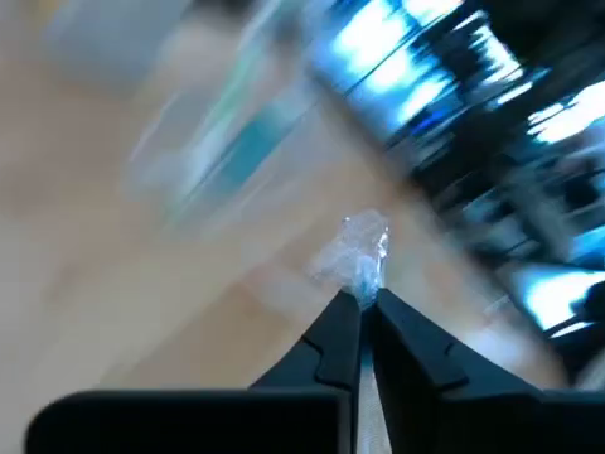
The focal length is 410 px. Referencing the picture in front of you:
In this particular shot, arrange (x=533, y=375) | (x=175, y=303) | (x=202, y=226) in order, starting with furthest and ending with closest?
(x=533, y=375), (x=202, y=226), (x=175, y=303)

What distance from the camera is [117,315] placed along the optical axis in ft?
0.706

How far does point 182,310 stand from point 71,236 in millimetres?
72

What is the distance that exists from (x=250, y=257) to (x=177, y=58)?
238 mm

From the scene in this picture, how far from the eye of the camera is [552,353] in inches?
25.29

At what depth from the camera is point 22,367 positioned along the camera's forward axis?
0.574 feet

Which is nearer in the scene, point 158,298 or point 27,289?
point 27,289

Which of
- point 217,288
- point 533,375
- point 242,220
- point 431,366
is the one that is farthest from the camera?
point 533,375

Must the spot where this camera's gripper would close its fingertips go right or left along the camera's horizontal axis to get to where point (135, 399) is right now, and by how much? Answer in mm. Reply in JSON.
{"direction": "left", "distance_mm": 31}

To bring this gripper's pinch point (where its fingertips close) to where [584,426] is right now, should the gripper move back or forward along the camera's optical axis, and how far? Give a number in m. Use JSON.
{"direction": "back", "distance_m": 0.075}

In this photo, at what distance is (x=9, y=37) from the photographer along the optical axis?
28.5cm

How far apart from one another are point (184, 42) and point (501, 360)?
535 millimetres

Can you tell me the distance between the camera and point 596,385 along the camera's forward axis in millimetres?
548

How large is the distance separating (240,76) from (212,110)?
0.112 metres

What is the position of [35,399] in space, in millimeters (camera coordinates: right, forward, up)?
(-109, 171, -71)

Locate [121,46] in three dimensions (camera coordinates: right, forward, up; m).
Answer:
(-0.131, 0.303, 0.131)

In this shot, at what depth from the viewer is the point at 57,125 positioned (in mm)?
266

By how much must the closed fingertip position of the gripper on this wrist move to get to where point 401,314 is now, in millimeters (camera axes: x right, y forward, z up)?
(5, -22, 1)

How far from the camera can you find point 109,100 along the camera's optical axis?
0.312 meters

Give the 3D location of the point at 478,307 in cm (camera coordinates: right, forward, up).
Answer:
(25.0, 56.5, -11.4)

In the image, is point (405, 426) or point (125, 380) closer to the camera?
point (405, 426)

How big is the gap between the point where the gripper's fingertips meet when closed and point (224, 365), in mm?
156

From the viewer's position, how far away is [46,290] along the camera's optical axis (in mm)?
200

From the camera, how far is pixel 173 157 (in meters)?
0.323

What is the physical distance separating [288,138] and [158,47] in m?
0.182

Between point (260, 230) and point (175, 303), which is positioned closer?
point (175, 303)

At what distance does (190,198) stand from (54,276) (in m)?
0.117
